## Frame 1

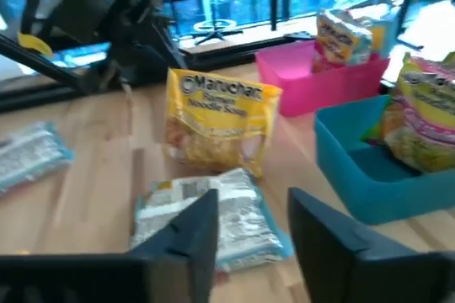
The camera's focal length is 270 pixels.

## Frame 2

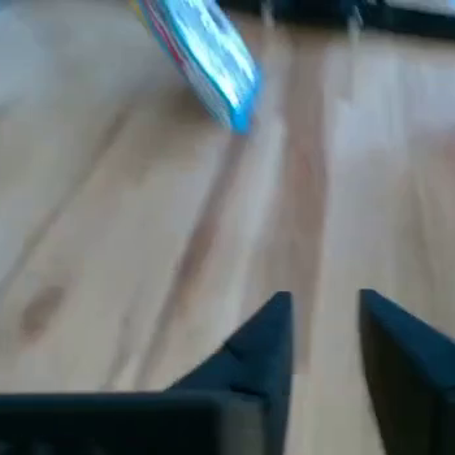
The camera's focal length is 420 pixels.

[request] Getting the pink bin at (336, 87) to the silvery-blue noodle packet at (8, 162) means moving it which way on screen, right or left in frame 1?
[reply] Left.
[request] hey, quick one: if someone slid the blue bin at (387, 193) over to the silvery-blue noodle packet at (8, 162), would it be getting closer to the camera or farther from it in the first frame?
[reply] Farther.
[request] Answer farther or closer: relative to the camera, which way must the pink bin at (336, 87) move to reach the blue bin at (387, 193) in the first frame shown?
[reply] Closer.
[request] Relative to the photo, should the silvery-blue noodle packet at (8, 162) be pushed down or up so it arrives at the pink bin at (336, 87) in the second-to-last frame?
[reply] Up.
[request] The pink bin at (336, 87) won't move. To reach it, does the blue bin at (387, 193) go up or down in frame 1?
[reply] Up.
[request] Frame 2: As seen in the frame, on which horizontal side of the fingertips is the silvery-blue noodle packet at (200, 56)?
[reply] Left.
